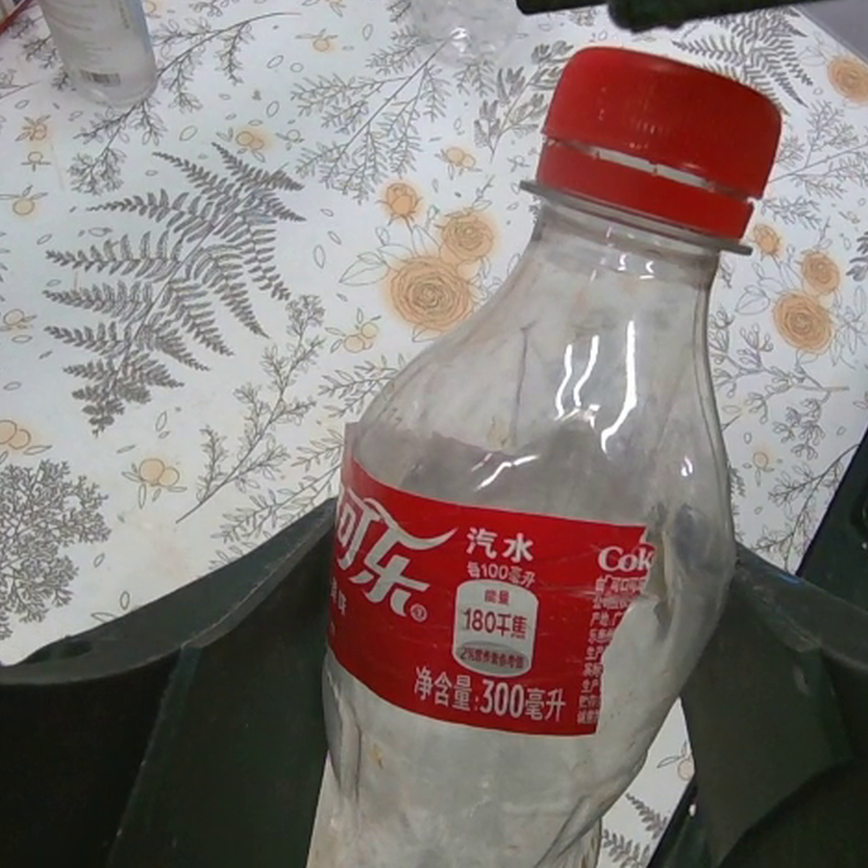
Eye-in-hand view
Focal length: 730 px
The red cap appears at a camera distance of 0.082 m.
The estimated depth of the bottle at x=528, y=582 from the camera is 0.085 m.
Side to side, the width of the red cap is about 0.016 m.
